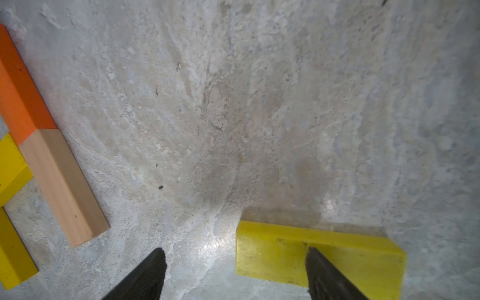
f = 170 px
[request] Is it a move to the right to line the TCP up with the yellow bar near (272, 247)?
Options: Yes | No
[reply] Yes
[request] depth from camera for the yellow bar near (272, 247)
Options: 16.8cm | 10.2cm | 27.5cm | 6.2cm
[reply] 10.2cm
